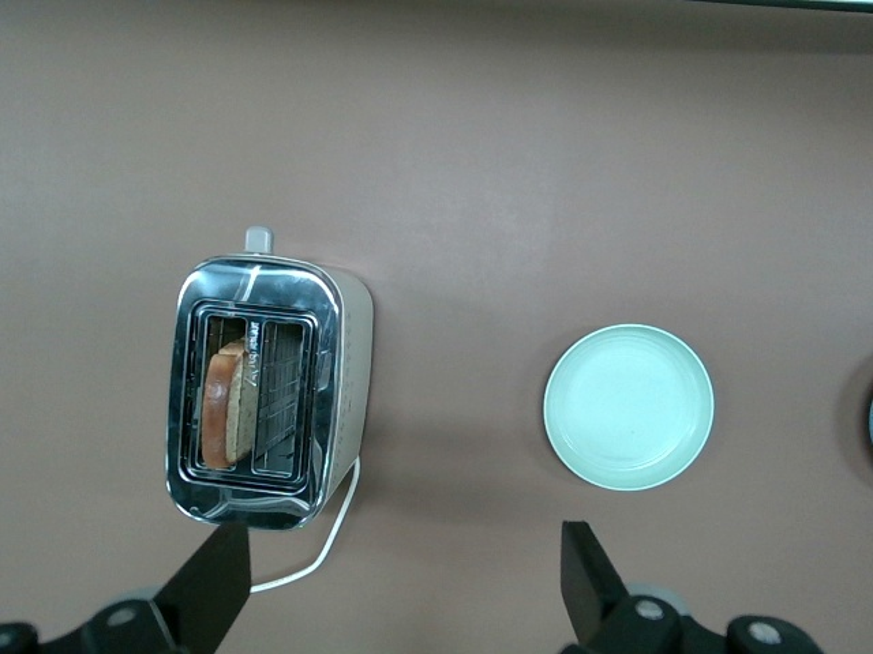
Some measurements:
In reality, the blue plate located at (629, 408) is 7.8 inches wide.
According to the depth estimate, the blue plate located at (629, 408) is 25.0 inches from the camera.
